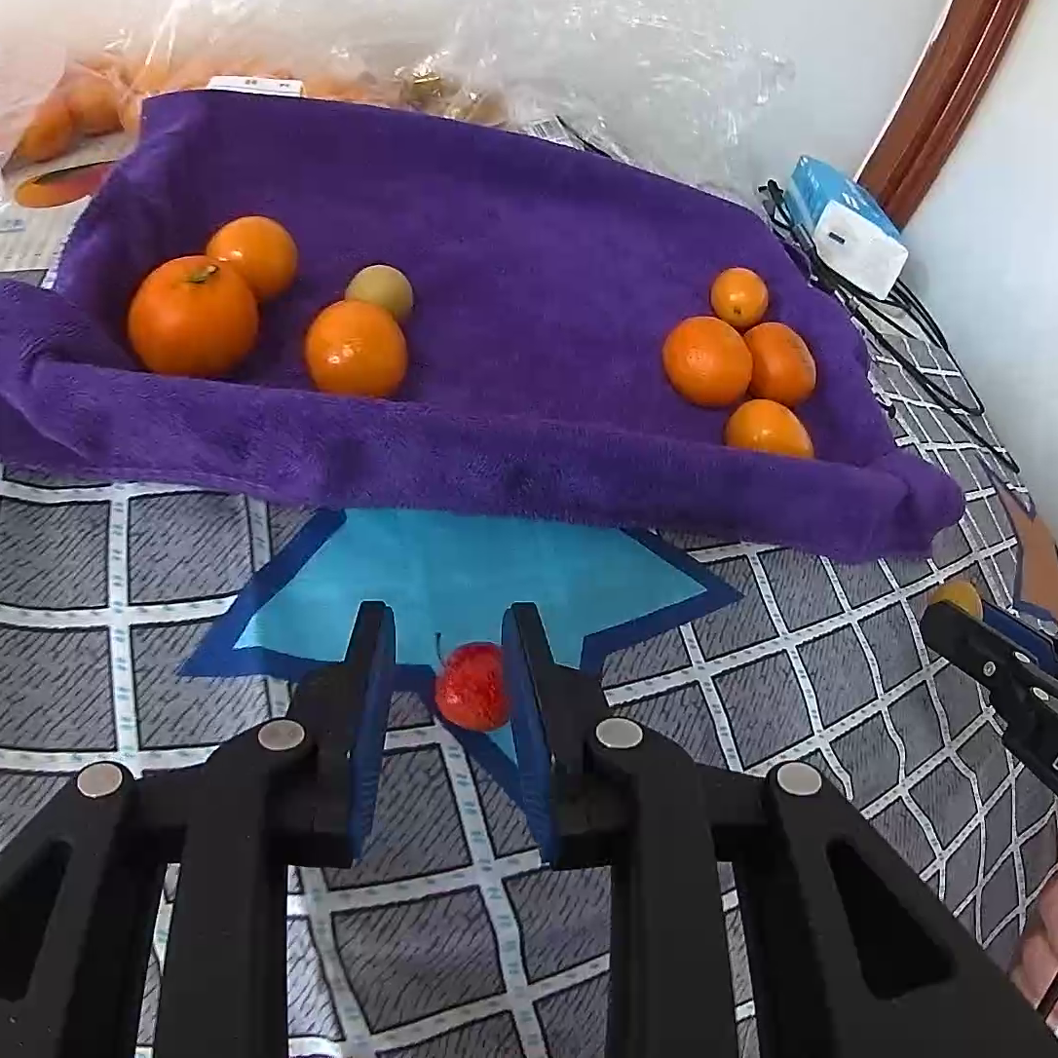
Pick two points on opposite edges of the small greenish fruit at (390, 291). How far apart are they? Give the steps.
Real size ≈ 2.2 cm
Endpoints: (355, 277), (413, 301)
Apparent size = √((413 − 355)² + (301 − 277)²) = 63 px
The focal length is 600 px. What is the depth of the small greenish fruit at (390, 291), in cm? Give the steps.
Depth = focal length × real size ÷ apparent size = 600 × 2.2 ÷ 63 = 21.0 cm
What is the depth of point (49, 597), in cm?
13.5
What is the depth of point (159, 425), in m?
0.145
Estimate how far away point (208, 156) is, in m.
0.233
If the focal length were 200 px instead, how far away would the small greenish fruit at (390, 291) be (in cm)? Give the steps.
Depth = focal length × real size ÷ apparent size = 200 × 2.2 ÷ 63 = 7.0 cm
